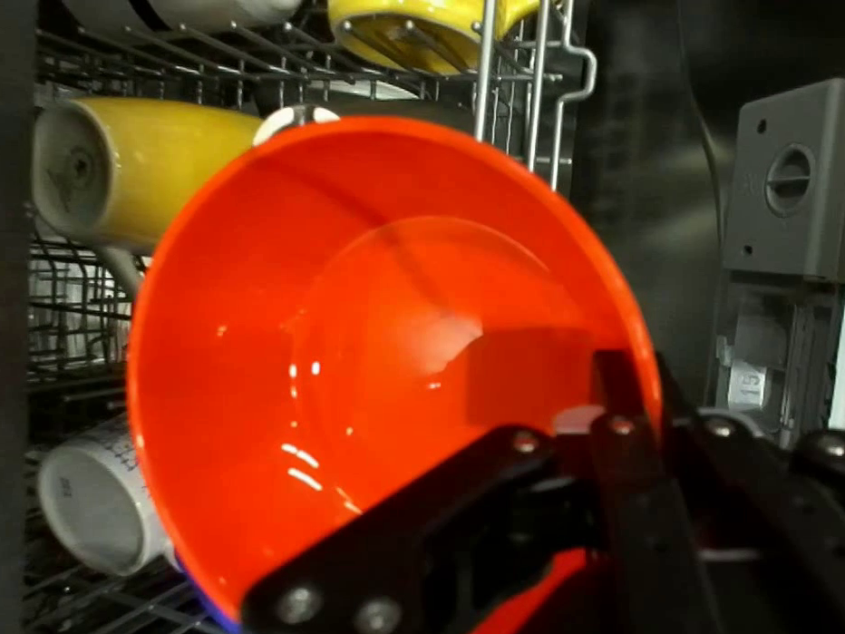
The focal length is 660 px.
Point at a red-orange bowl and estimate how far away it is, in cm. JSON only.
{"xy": [367, 273], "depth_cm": 20.0}
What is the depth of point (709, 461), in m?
0.117
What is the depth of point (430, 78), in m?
0.369
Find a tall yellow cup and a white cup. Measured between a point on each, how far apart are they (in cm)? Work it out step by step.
Tall yellow cup: at (169, 167), depth ≈ 31.3 cm
White cup: at (95, 508), depth ≈ 35.5 cm
Offset across the image ≈ 18.3 cm
Depth offset = 35.5 - 31.3 = 4.2 cm
Distance = √(offset across the image² + depth offset²) = √(18.3² + 4.2²) = 18.8 cm
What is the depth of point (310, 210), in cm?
18.2
